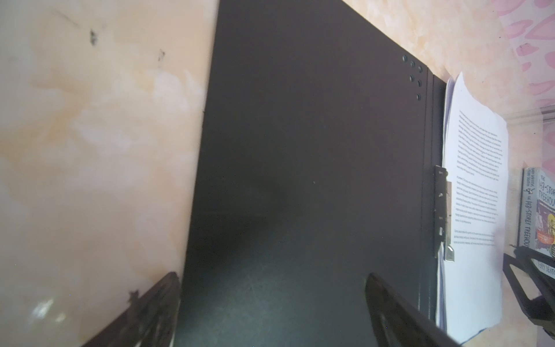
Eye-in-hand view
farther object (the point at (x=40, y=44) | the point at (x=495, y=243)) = the point at (x=495, y=243)
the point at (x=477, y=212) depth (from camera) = 27.6 centimeters
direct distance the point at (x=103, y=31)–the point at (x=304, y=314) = 18.1 centimeters
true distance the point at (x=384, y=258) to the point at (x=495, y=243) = 28.8 centimeters
